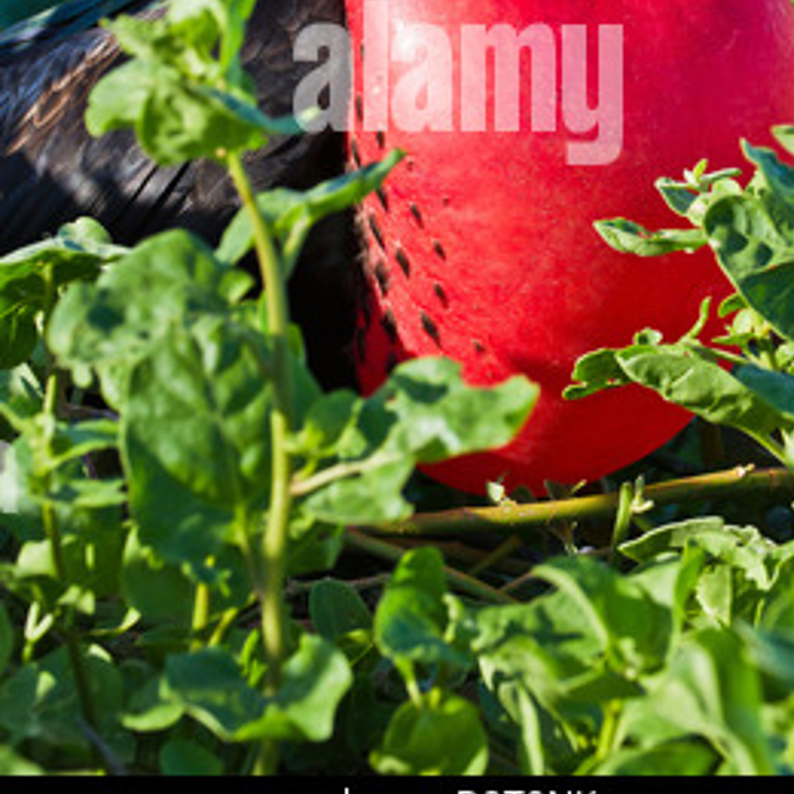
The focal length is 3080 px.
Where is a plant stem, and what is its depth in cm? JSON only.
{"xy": [282, 441], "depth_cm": 100.7}
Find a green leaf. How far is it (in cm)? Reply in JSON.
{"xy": [716, 700], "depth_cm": 95.3}
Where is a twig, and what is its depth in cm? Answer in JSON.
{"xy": [587, 505], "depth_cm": 126.9}
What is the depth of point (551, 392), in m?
1.28
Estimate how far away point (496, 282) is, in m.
1.26
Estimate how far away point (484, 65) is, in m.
1.24
